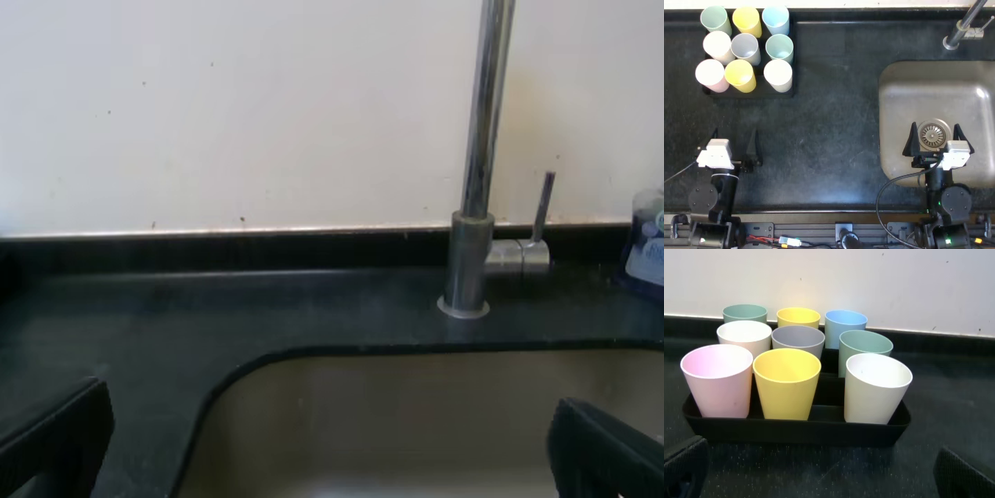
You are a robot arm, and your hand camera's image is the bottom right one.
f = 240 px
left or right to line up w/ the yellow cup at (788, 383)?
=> left
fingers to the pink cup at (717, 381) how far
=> approximately 17.0 cm
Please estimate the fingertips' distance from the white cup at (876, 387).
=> approximately 16.3 cm
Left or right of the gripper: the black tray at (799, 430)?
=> left
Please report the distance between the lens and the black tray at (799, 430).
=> approximately 26.6 cm
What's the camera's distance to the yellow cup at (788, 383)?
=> approximately 23.5 cm
